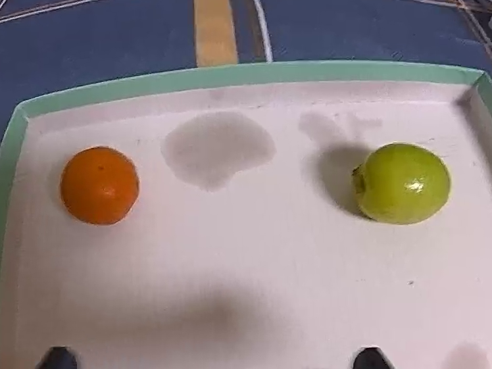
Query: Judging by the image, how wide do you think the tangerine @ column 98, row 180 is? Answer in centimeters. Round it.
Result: roughly 4cm
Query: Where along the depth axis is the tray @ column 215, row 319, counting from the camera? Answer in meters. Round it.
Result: 0.18m.
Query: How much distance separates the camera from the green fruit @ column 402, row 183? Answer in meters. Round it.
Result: Estimated at 0.16m.
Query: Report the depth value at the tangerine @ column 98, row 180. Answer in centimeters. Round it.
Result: Estimated at 18cm.
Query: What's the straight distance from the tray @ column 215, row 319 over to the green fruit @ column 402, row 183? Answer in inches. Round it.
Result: Approximately 4in.
